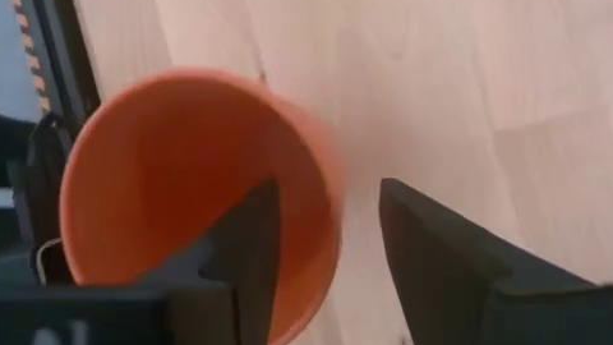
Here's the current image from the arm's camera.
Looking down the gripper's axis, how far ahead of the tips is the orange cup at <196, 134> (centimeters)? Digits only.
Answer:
3
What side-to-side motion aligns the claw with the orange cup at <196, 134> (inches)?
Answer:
left 2
